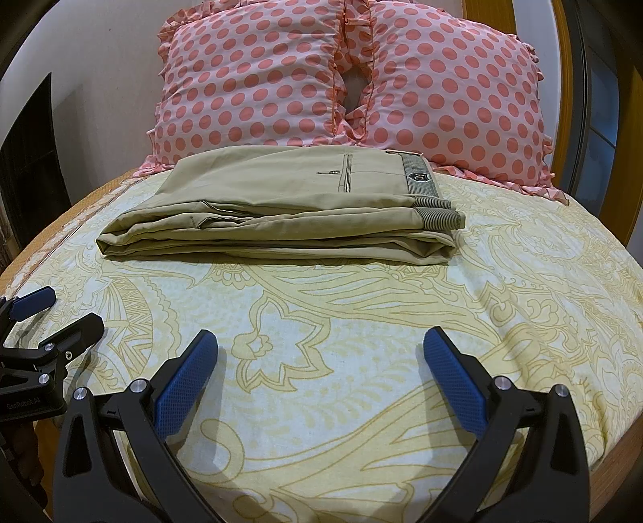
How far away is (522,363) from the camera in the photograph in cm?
9.1

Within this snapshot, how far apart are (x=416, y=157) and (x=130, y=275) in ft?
1.109

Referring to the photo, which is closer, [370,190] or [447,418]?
[447,418]

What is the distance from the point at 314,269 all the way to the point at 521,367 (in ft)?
0.464

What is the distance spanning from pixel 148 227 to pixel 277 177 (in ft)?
0.453

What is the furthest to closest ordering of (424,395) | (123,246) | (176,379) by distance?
1. (123,246)
2. (424,395)
3. (176,379)

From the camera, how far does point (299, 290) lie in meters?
0.148

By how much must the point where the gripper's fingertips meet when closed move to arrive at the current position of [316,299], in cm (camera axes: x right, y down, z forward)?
(-0.4, -1.6, 1.2)

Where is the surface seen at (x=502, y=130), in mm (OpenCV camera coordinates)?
(313, -230, 296)

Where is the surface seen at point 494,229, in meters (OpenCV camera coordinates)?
(0.176, -0.035, 0.206)

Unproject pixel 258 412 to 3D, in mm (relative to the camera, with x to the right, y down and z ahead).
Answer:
(-26, 63, 88)

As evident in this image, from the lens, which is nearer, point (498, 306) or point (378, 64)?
point (498, 306)

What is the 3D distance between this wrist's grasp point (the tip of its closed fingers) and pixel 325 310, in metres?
0.012

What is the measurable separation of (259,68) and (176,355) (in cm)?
47.5

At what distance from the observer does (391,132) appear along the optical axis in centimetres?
36.9

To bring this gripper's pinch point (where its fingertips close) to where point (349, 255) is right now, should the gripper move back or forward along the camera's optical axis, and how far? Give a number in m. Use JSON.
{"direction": "forward", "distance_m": 0.036}

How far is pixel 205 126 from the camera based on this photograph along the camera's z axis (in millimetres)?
390

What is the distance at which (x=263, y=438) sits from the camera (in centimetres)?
7.9

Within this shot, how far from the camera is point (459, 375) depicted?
7.2 cm

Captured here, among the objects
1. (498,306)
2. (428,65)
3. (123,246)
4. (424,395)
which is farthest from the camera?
(428,65)

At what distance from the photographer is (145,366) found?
0.098 m

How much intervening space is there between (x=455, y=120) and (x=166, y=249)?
1.440 ft

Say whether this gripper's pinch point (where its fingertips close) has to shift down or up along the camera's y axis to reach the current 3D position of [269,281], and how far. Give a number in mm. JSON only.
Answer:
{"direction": "up", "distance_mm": 25}

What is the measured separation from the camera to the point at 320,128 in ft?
1.295

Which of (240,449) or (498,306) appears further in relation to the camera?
(498,306)

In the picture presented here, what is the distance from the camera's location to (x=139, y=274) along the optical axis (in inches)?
6.25
